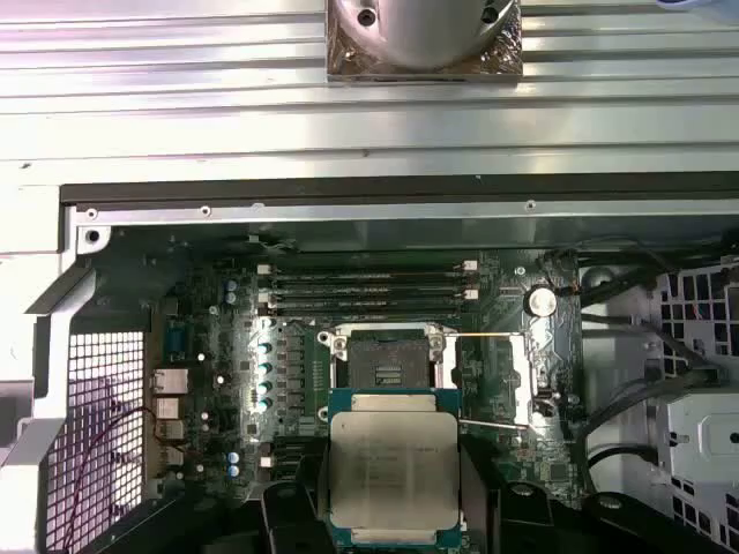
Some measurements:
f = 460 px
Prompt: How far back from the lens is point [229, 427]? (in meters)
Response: 0.333 m

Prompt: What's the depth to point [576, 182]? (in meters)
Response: 0.193 m

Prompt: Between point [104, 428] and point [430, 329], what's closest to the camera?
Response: Point [104, 428]

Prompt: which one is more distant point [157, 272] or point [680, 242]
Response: Point [680, 242]

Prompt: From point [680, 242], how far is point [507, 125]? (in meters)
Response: 0.157 m

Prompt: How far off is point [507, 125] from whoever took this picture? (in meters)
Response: 0.373 m

